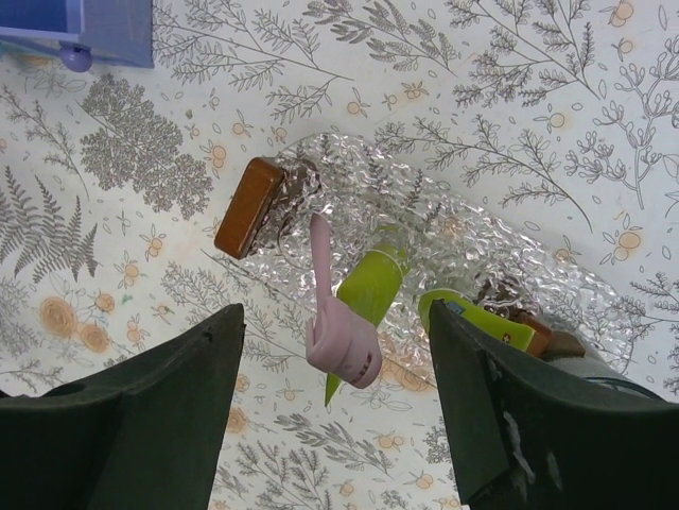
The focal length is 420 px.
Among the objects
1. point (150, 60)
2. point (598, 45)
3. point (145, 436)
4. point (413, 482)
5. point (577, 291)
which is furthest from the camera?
point (413, 482)

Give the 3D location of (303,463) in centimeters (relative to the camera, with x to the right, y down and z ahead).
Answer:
(-3.2, 18.1, 36.8)

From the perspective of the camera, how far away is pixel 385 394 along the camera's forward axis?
0.337 meters

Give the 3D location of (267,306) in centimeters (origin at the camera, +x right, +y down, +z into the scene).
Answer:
(-5.9, 3.8, 34.0)

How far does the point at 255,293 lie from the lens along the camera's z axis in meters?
0.340

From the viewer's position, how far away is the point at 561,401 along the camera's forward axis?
0.064m

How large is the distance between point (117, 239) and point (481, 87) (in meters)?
0.310

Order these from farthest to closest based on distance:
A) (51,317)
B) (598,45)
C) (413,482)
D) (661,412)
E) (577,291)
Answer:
(51,317), (413,482), (577,291), (598,45), (661,412)

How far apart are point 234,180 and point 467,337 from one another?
0.255m

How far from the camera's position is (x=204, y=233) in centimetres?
33.7

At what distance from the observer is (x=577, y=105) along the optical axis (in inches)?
10.42

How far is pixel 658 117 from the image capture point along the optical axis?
25.7 centimetres

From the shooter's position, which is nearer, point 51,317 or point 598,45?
point 598,45

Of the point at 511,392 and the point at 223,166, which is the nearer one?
the point at 511,392

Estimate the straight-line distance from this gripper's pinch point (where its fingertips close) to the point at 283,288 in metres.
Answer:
0.189

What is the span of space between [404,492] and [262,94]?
34.2cm

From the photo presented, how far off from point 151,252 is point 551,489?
1.136ft

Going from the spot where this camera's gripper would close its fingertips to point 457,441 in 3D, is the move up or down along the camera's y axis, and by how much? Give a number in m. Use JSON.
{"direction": "down", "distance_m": 0.031}

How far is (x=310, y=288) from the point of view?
32.9cm

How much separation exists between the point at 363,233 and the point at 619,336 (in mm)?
194

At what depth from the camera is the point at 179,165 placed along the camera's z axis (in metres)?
0.328

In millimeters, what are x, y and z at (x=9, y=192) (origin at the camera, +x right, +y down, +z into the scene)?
(-294, -59, 366)

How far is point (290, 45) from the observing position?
0.956 feet

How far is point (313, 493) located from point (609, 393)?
361 millimetres

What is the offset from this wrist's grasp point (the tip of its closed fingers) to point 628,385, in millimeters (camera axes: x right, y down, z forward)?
(132, 37, 37)

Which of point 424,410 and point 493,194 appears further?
point 424,410

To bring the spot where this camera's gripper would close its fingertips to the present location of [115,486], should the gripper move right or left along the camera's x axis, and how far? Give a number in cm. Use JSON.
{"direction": "left", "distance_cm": 3.5}
